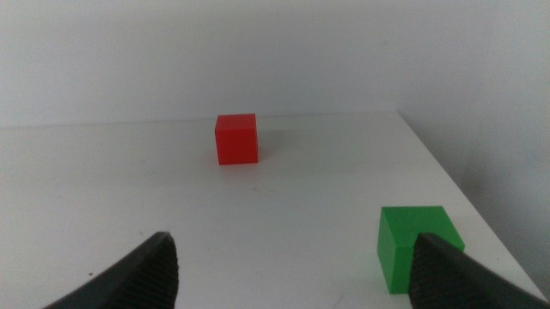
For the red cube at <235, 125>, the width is 2.0 inches.
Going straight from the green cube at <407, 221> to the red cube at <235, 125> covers 10.2 inches.
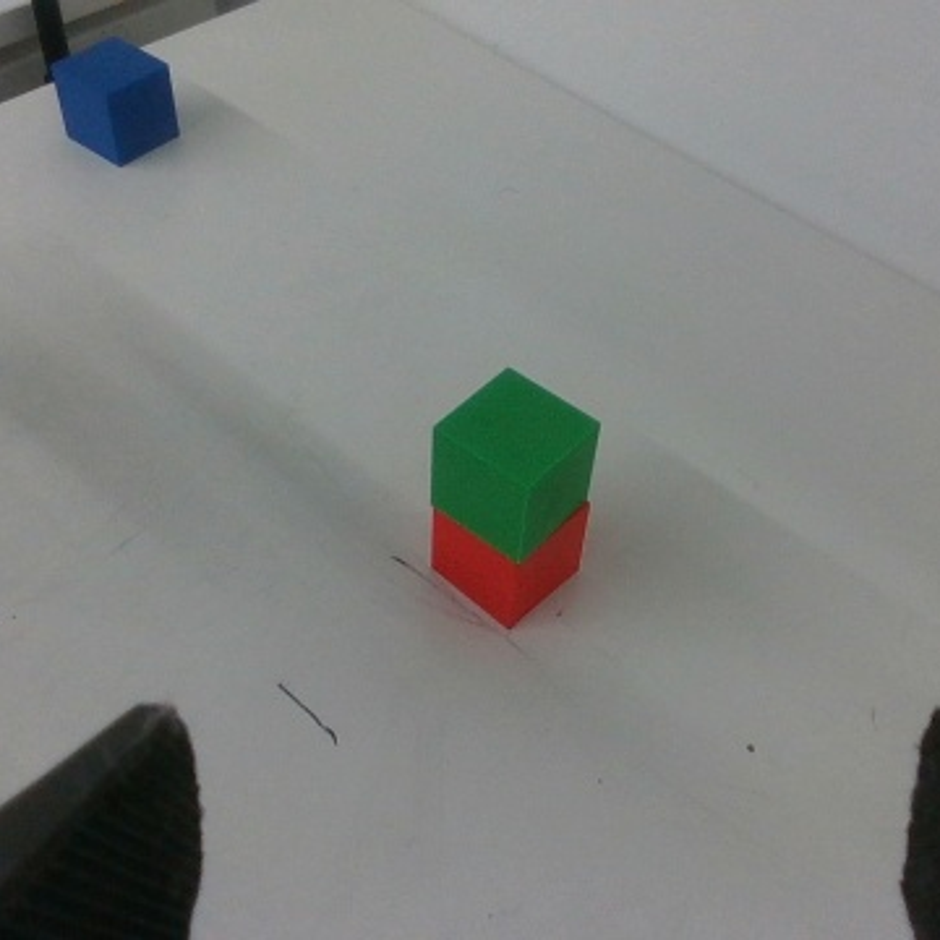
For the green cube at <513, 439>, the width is 2.7 inches.
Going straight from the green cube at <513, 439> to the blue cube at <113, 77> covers 16.2 inches.
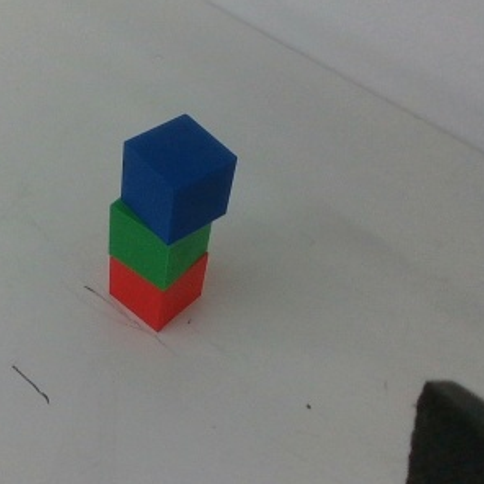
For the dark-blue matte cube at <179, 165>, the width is 2.8 inches.
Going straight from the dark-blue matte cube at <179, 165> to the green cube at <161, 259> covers 2.7 inches.
